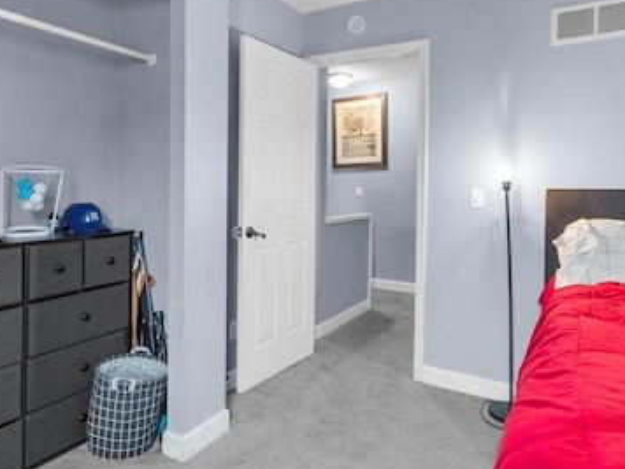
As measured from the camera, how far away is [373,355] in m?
3.55

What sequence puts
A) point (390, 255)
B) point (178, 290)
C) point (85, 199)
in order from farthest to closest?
point (390, 255)
point (85, 199)
point (178, 290)

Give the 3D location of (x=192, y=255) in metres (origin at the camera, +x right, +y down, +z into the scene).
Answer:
(-0.57, 0.09, 2.18)

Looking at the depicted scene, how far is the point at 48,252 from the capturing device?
79.8 inches

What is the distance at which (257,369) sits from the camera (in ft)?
9.83

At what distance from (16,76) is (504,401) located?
3204mm

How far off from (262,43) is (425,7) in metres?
1.11

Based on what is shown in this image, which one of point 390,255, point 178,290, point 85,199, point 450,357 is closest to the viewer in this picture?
point 178,290

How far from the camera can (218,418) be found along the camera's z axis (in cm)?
241

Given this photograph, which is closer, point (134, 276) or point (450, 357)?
point (134, 276)

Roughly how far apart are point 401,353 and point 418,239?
0.97 meters

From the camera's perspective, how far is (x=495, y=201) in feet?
9.26

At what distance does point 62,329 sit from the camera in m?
2.13

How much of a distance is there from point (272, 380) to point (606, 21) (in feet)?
9.34

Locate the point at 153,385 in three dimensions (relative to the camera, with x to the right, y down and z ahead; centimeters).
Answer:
(-75, 69, 224)

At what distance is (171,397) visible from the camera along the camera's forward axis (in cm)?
225

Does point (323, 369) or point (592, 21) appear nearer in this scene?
point (592, 21)

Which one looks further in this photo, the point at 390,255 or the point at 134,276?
the point at 390,255

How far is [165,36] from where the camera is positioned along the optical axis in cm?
246

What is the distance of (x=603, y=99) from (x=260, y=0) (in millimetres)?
2139

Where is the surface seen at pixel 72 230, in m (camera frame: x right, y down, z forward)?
(-1.22, -0.03, 2.31)

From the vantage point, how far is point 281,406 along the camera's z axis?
2.74 metres

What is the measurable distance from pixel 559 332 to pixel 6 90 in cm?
256
